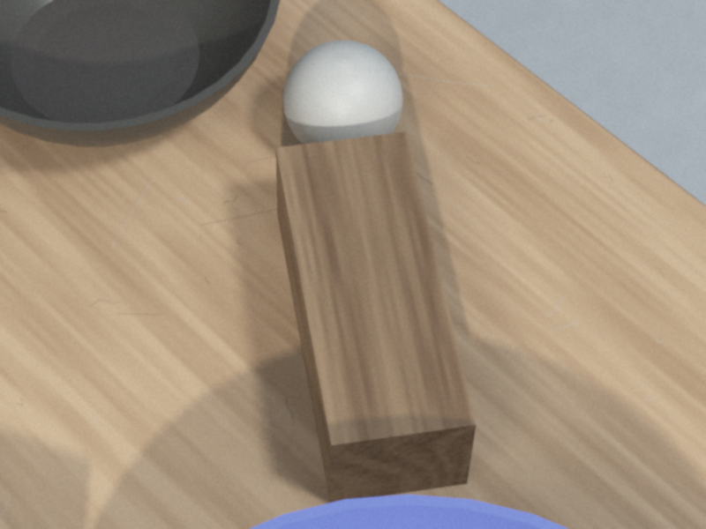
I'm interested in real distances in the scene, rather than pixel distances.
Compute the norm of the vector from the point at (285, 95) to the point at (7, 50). 4.1 inches
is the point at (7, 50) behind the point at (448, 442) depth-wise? Yes
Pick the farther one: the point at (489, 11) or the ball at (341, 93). The point at (489, 11)
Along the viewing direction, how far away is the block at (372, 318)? 22.1 inches
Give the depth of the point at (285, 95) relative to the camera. 24.5 inches
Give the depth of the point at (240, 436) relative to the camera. 22.8 inches
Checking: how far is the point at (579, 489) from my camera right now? 22.5 inches
